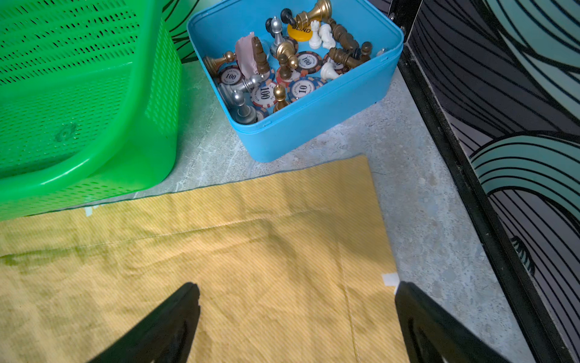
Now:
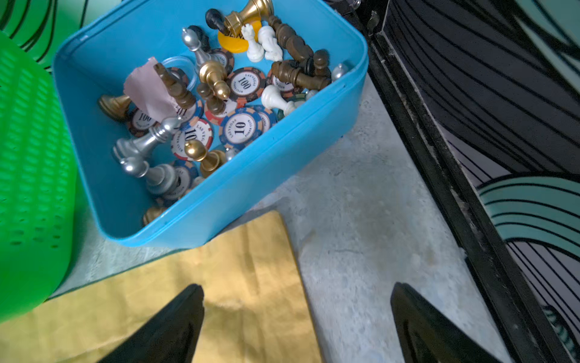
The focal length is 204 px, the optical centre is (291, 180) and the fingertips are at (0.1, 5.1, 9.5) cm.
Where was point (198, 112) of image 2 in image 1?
[271, 76]
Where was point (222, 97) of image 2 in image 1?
[293, 66]
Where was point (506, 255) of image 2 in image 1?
[487, 202]
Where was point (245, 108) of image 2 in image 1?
[307, 77]
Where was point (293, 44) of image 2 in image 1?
[346, 37]
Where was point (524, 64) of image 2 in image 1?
[502, 60]
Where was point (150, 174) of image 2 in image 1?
[243, 107]
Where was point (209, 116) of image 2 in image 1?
[279, 80]
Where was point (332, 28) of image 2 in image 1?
[376, 25]
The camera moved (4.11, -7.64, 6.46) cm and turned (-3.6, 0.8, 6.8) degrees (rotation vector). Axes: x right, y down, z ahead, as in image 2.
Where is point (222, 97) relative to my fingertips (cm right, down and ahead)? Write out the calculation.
Match in image 1: (293, 66)
Lens distortion: small
With the camera's turn undone = (293, 66) rotated by (3.6, -0.8, -6.8) degrees = (275, 49)
Parallax in x = 275 - 222 = 53 px
Pixels from centre = 275 - 291 = -16 px
Depth = (focal length × move right - pixels from centre × move ahead) / parallax = (204 × 4.11 - (-16) × 6.46) / 53 = (838.44 - (-103.36)) / 53 = 941.8 / 53 = 17.8 cm
Right of the camera ≈ -6.1 cm
Down from the camera ≈ -6.7 cm
Offset = (right, down, depth) - fingertips = (-6.1, -6.7, 17.8) - (0.1, 5.1, 9.5) = (-6.2, -11.8, 8.3) cm
Is that point where the fingertips would close? no
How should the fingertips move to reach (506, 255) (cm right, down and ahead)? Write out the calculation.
Match in image 1: (487, 202)
Lens distortion: small
With the camera's turn undone = (487, 202) rotated by (3.6, -0.8, -6.8) degrees = (482, 166)
Parallax in y = 166 - 255 = -89 px
Pixels from centre = 166 - 180 = -14 px
Depth = (focal length × move down - pixels from centre × move ahead) / parallax = (204 × (-7.64) - (-14) × 6.46) / (-89) = (-1558.56 - (-90.44)) / (-89) = -1468.12 / (-89) = 16.5 cm
Right of the camera ≈ 17.5 cm
Down from the camera ≈ 5.7 cm
Offset = (right, down, depth) - fingertips = (17.5, 5.7, 16.5) - (0.1, 5.1, 9.5) = (17.4, 0.6, 7.0) cm
Is that point where the fingertips would close? no
